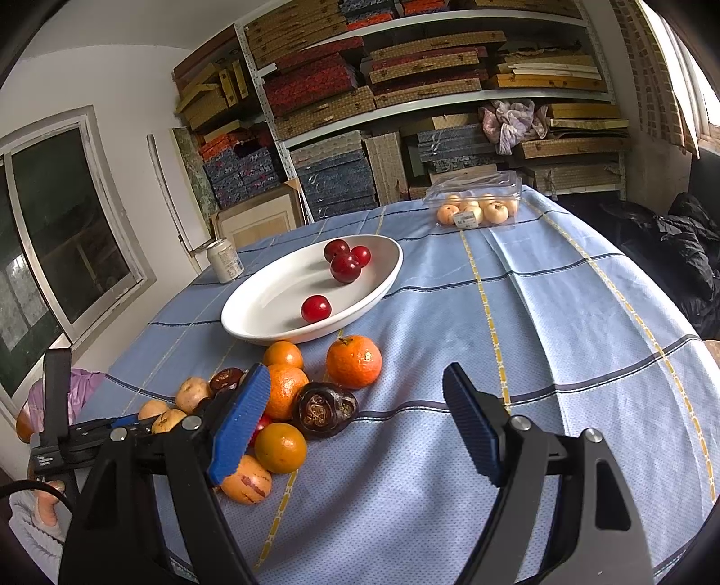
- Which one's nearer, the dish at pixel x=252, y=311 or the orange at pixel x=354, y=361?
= orange
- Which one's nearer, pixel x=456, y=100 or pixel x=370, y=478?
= pixel x=370, y=478
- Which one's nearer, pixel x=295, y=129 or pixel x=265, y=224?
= pixel x=295, y=129
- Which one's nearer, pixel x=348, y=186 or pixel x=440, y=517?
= pixel x=440, y=517
